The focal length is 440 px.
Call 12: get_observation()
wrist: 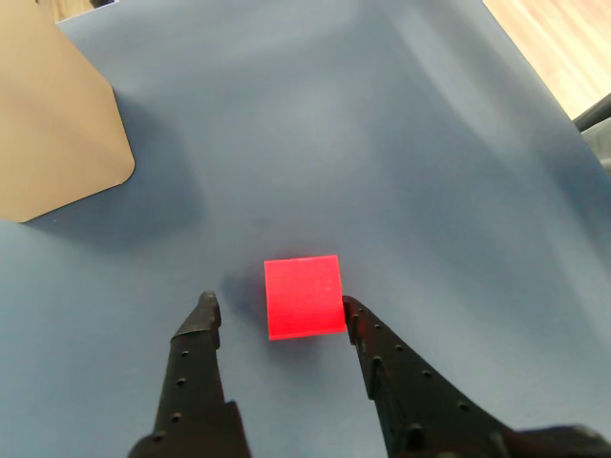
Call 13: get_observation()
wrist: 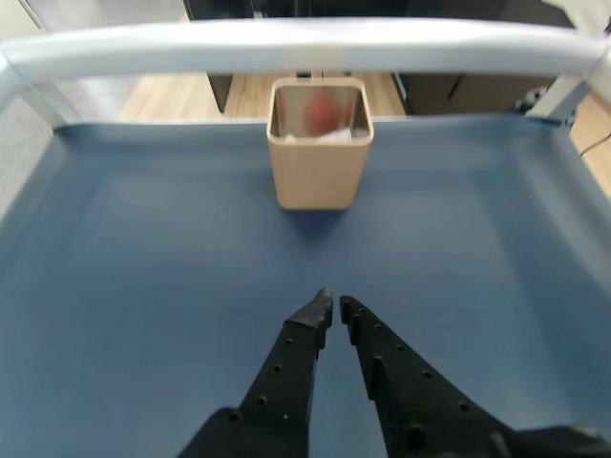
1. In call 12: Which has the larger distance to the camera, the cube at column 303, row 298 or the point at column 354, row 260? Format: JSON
{"value": "point at column 354, row 260"}
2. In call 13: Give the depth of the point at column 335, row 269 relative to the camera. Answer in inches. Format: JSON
{"value_in": 11.4}
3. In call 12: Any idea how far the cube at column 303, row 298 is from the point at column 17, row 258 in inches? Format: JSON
{"value_in": 5.6}
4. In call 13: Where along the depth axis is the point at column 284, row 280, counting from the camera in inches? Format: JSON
{"value_in": 11.3}
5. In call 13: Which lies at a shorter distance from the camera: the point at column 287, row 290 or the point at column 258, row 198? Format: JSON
{"value": "point at column 287, row 290"}
